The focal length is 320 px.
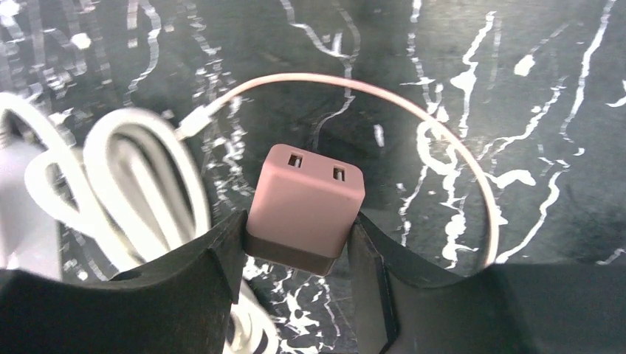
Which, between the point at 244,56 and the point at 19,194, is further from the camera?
the point at 19,194

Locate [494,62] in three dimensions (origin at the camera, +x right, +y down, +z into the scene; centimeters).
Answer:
(6.8, -4.5, 12.0)

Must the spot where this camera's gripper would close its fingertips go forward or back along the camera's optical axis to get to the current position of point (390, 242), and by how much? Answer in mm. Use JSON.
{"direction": "back", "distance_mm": 47}

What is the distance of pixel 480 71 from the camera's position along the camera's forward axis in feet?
0.402

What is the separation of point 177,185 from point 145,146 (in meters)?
0.028

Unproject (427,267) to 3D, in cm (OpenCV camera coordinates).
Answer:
(2.9, 2.2, 8.1)

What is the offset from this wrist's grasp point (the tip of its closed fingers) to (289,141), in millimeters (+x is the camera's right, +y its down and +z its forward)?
(-4, -36, 2)

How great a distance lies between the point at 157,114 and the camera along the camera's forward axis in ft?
0.515

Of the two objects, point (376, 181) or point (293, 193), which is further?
point (376, 181)

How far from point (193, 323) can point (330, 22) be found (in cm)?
11.2

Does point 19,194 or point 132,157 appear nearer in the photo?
point 132,157

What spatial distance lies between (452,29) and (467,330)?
0.369 feet

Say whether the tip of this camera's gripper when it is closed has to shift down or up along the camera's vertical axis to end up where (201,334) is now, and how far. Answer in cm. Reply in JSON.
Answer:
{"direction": "down", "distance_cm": 2.2}

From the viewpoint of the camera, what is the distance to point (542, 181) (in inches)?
5.45

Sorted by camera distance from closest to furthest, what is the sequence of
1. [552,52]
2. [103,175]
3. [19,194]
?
[552,52] < [103,175] < [19,194]

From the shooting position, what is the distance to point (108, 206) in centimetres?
14.5

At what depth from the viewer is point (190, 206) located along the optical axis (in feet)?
0.587

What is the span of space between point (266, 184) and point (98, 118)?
11.0cm

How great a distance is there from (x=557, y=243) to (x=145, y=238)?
0.197 m

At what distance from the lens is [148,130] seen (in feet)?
0.500

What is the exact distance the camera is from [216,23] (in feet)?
0.431

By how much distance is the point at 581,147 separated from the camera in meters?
0.129

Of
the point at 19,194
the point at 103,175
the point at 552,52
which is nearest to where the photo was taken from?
the point at 552,52

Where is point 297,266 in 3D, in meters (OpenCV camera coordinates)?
(-0.007, 0.036, 0.135)

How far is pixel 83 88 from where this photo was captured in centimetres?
15.8

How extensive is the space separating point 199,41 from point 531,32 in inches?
5.07

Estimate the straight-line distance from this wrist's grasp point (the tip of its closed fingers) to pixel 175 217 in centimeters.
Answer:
6.4
